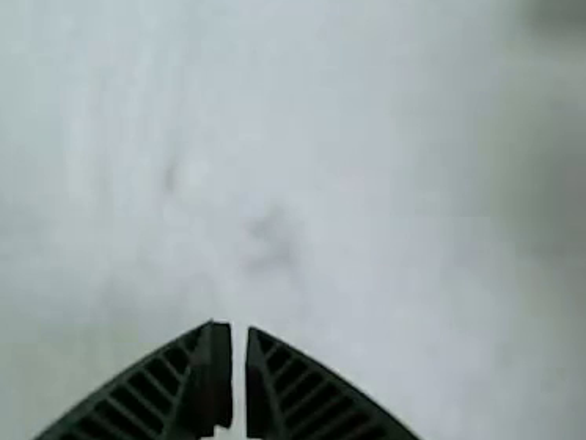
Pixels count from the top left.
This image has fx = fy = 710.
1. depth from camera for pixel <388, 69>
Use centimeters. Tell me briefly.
Relative to the camera, pixel <388, 69> sits at a depth of 19.6 cm.
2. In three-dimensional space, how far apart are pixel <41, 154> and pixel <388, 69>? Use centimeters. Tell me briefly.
Measured point to point, pixel <41, 154> and pixel <388, 69> are 9.9 cm apart.
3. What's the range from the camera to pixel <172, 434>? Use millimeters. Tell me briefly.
The estimated depth of pixel <172, 434> from the camera is 100 mm.
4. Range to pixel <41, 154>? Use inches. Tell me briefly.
Pixel <41, 154> appears at a camera distance of 7.7 in.
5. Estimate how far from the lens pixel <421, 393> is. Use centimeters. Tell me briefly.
The z-distance from the camera to pixel <421, 393> is 16.2 cm.
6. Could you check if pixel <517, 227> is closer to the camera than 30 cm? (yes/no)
Yes.
